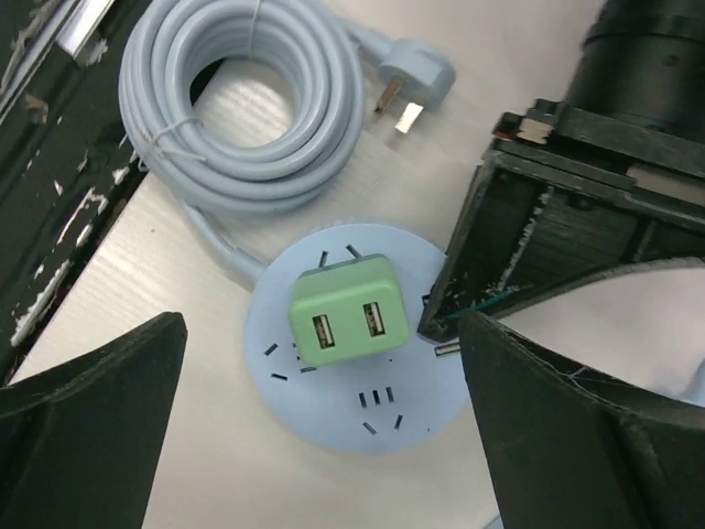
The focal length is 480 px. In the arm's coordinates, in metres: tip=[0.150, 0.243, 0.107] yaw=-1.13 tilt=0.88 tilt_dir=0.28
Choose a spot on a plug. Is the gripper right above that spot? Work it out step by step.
Plug: pixel (348, 319)
Spot straight below the gripper: (305, 309)
Offset right in the picture ~ 0.016 m
Offset up in the picture ~ -0.004 m
Picture right, in the arm's axes = (cos(yaw), sin(yaw)) = (cos(-1.13), sin(-1.13)) = (0.427, -0.904)
Picture up, in the arm's axes = (-sin(yaw), cos(yaw)) = (0.904, 0.427)
Move = offset right * picture right + offset up * picture up = 0.016 * (0.427, -0.904) + (-0.004) * (0.904, 0.427) = (0.003, -0.016) m
Goal = tip + move = (0.150, 0.243) + (0.003, -0.016) = (0.153, 0.227) m
Distance to move = sqrt(0.003**2 + (-0.016)**2) = 0.016 m
Lined up (within 0.02 m)? 0.016 < 0.02, so yes
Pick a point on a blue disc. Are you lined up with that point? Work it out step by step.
Blue disc: pixel (367, 405)
Spot straight below the gripper: (305, 309)
Offset right in the picture ~ 0.035 m
Offset up in the picture ~ -0.051 m
Picture right, in the arm's axes = (cos(yaw), sin(yaw)) = (cos(-1.13), sin(-1.13)) = (0.427, -0.904)
Picture up, in the arm's axes = (-sin(yaw), cos(yaw)) = (0.904, 0.427)
Move = offset right * picture right + offset up * picture up = 0.035 * (0.427, -0.904) + (-0.051) * (0.904, 0.427) = (-0.031, -0.053) m
Goal = tip + move = (0.150, 0.243) + (-0.031, -0.053) = (0.119, 0.190) m
Distance to move = sqrt((-0.031)**2 + (-0.053)**2) = 0.061 m
Lined up (within 0.02 m)? 0.061 >= 0.02, so no
